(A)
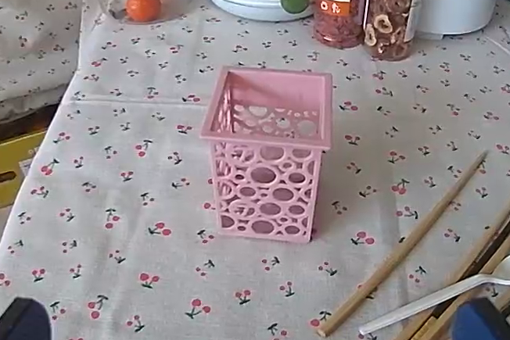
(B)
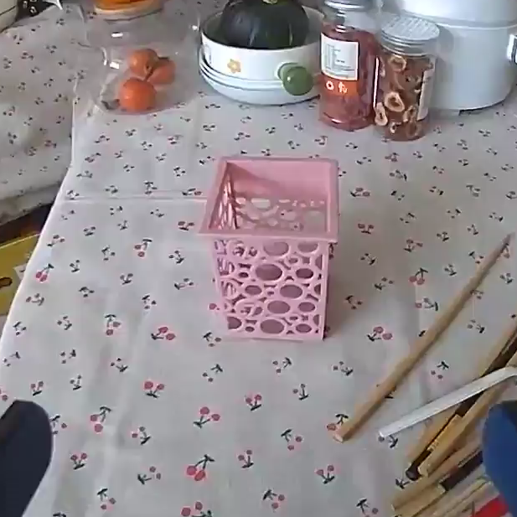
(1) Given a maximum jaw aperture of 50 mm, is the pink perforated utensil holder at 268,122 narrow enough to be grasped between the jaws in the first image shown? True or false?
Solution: false
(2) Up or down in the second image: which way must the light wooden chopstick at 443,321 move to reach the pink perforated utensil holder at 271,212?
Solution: up
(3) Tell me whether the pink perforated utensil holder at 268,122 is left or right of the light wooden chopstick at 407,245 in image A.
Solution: left
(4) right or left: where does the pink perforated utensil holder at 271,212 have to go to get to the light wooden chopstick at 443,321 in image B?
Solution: right
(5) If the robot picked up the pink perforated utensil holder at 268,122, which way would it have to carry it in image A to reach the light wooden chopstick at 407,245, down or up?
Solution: down
